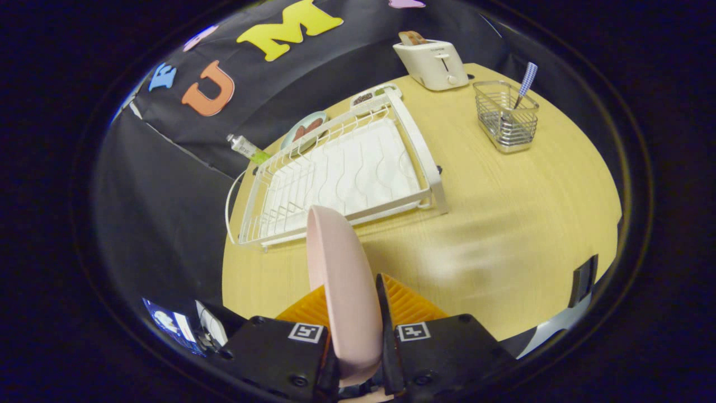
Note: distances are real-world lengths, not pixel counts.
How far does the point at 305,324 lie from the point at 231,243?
671 millimetres

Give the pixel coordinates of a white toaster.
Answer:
(433, 62)

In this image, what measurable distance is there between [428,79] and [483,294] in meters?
0.519

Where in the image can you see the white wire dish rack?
[340,173]

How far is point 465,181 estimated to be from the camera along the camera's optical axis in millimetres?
234

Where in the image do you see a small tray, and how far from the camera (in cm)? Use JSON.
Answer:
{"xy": [372, 94], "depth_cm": 47.0}

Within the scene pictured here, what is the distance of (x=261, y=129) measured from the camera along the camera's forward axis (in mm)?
677

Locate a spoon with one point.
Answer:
[525,83]

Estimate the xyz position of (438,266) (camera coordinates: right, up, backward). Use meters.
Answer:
(0.095, -0.087, -0.202)

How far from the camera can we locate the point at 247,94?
489 millimetres

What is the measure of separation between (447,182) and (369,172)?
141mm

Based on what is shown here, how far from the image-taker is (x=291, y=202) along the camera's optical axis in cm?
39.8

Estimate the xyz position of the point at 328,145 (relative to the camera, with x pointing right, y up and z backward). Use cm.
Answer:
(-8.8, 17.7, -42.8)

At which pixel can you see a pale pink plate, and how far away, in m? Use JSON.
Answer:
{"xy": [342, 279], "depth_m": 0.088}

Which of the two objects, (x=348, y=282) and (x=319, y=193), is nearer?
(x=348, y=282)

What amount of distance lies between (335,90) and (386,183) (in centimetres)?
59.1

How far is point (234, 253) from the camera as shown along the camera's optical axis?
499 millimetres

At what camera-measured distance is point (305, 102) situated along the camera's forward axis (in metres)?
0.609

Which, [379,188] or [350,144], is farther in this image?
[350,144]

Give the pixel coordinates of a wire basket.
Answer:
(506, 116)

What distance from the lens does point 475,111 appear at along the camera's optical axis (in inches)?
10.88

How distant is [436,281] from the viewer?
193mm

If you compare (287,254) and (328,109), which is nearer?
(287,254)
